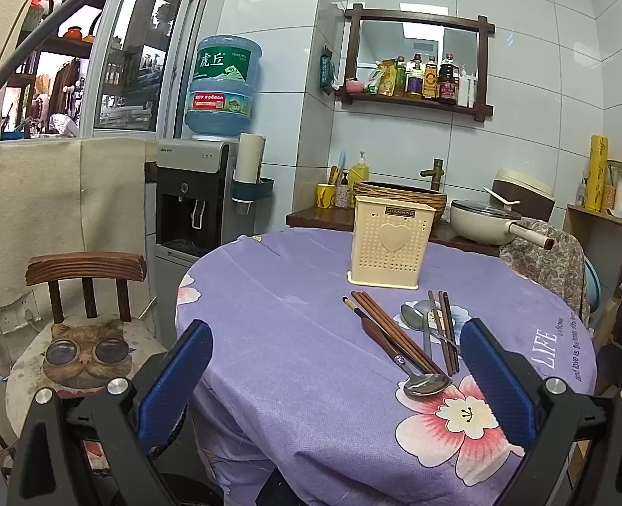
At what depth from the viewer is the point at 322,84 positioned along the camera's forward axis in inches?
44.75

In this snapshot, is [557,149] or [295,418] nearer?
[295,418]

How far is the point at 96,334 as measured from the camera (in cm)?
44.3

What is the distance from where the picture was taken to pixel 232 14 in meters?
1.068

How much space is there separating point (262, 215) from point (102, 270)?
81.9 cm

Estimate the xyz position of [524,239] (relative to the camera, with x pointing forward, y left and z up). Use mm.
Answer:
(803, -678, 32)

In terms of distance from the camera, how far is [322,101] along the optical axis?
4.097ft

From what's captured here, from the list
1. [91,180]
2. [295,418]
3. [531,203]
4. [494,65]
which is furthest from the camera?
[494,65]

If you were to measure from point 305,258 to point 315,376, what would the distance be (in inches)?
14.60

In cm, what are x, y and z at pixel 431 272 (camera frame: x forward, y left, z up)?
(64.3, -26.6, -4.5)

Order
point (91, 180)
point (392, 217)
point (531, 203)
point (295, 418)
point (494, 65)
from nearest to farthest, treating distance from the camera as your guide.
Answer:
point (295, 418)
point (392, 217)
point (91, 180)
point (531, 203)
point (494, 65)

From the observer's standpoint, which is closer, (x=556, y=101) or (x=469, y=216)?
(x=469, y=216)

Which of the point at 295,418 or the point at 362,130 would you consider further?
the point at 362,130

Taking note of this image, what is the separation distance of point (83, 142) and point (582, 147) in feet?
6.999

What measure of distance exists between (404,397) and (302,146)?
42.00 inches

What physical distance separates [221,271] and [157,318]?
89.3 cm

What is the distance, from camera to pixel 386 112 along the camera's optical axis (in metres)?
1.346

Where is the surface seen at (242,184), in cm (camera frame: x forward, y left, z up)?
(99.8, 23.3, 22.8)

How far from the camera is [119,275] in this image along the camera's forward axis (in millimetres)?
489

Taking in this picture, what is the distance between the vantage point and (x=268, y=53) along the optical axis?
3.491 ft

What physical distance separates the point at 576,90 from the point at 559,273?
3.345 ft

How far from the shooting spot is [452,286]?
56.1 cm

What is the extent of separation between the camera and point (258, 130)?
116.4 cm
